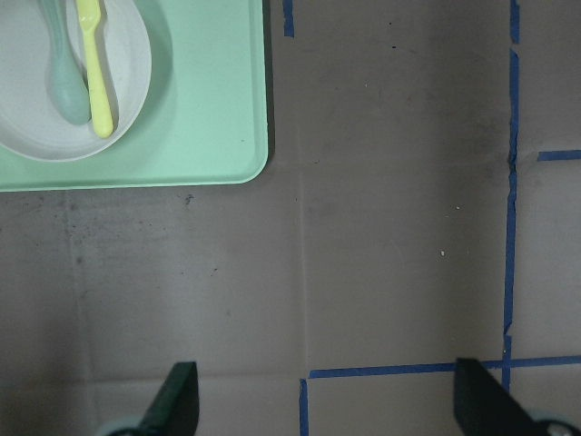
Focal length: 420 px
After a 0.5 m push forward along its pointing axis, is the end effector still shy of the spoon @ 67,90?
No
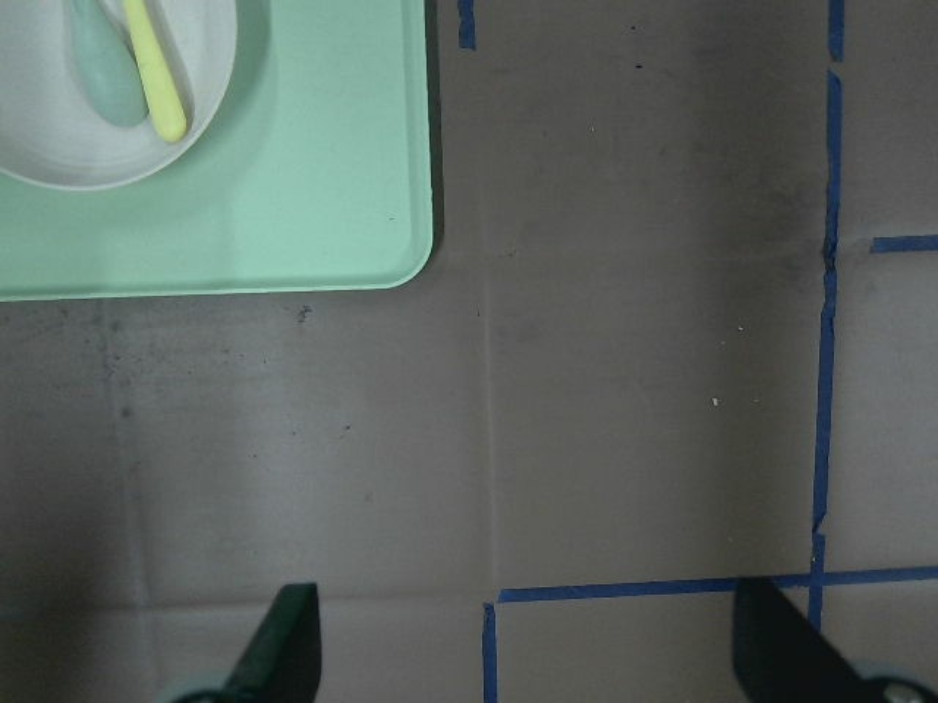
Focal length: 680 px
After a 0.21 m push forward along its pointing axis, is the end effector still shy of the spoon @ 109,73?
Yes
